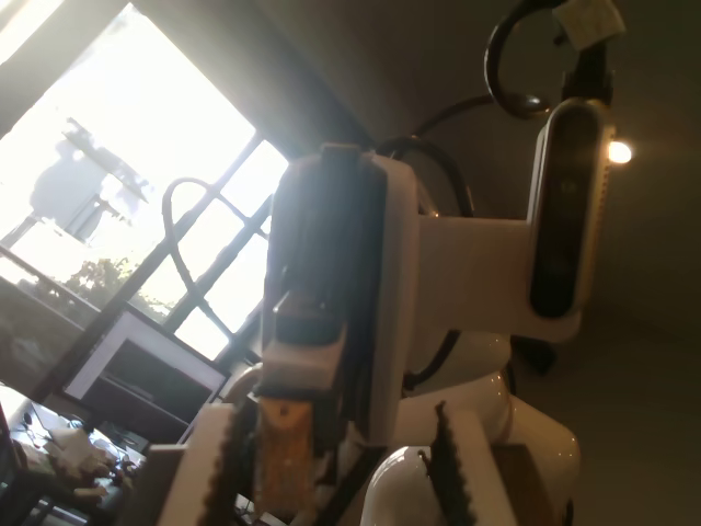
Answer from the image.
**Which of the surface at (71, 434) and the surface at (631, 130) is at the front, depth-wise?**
The surface at (71, 434)

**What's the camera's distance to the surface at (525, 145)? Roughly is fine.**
2.6 m

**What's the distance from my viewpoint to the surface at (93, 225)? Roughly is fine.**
2.7 m

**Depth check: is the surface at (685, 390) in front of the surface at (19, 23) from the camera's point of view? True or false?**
False

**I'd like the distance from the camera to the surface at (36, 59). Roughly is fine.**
2.5 m

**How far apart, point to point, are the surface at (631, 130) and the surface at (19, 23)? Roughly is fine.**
2.2 m

